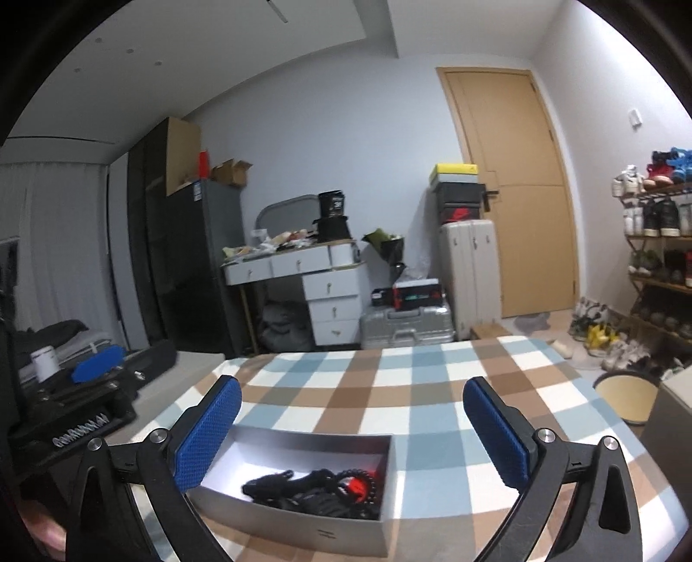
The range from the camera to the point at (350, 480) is 8.6 inches.
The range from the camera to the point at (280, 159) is 76.8 inches.
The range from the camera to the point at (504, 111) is 58.2 inches.
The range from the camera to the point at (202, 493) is 6.2 inches.
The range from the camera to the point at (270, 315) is 74.5 inches.
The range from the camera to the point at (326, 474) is 8.5 inches.
